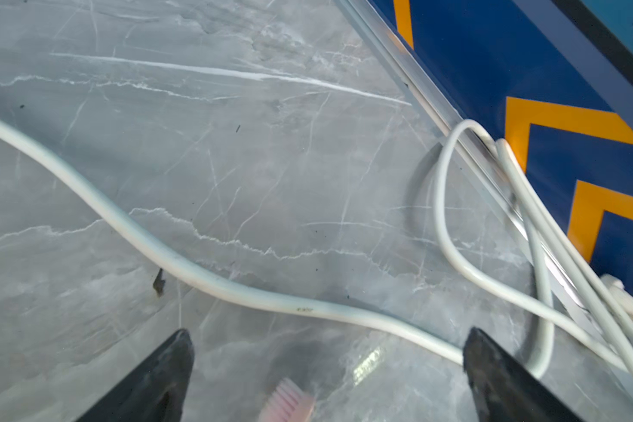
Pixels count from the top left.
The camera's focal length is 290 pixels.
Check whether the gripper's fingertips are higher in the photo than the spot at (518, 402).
Yes.
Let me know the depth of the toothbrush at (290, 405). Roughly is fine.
14 cm.
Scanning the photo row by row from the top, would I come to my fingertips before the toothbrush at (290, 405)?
Yes.
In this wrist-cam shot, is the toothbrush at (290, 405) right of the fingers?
No.
